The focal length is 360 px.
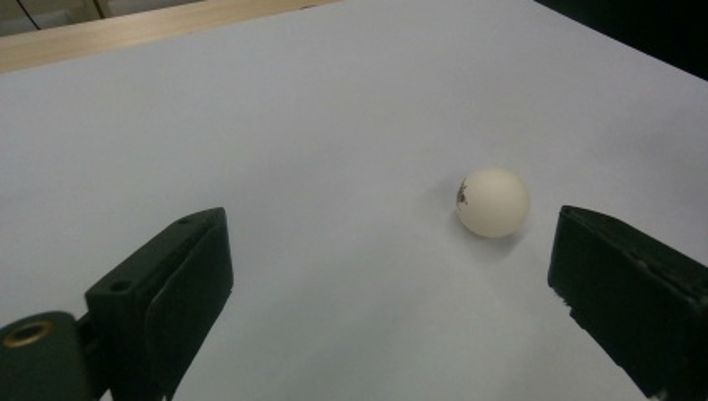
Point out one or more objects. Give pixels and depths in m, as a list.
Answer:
- ball [493, 201]: 0.191 m

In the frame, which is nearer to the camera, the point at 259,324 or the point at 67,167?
the point at 259,324

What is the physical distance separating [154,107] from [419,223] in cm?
20.0

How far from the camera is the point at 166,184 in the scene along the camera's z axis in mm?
214

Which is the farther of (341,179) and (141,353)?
(341,179)

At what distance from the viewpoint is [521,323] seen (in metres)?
0.185

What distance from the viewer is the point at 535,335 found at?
0.595 ft

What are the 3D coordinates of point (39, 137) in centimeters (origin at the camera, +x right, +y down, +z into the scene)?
(-19.7, -3.9, 22.4)

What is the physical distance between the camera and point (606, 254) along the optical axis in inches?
2.64

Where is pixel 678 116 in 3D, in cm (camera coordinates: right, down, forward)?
(29.2, -7.6, 32.4)

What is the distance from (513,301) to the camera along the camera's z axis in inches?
7.55

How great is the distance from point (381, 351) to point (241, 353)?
6.4cm

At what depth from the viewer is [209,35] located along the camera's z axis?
1.040ft

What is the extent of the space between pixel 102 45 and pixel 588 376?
1.441 ft

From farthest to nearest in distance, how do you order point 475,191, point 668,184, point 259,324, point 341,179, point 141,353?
1. point 668,184
2. point 341,179
3. point 475,191
4. point 259,324
5. point 141,353

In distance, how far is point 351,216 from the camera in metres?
0.215

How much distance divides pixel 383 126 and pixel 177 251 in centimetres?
22.0

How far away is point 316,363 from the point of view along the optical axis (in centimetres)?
16.2
